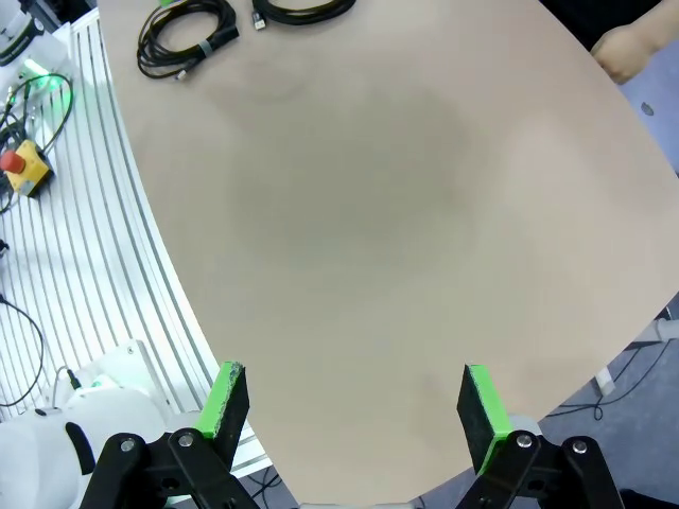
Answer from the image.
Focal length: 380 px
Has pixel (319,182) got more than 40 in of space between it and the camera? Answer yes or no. no
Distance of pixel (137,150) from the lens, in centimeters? 39.8 cm
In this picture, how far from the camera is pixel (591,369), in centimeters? 32.8 cm
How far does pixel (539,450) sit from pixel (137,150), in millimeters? 467 mm
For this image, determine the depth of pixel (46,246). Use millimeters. 543 mm
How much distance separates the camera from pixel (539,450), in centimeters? 8.6 cm
